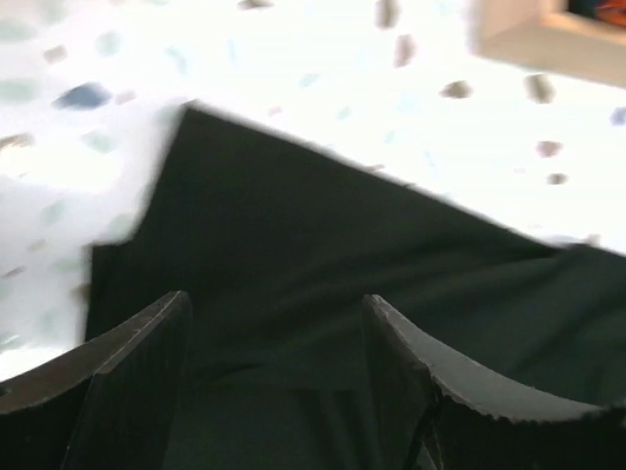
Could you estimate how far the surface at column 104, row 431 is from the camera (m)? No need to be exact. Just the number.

0.08

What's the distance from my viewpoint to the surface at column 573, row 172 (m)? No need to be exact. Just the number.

0.30

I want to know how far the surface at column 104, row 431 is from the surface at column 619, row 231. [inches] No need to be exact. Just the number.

14

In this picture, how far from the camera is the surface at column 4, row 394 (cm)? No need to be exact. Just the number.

7

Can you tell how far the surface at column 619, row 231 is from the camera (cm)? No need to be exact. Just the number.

32

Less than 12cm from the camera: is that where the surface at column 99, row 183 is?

no

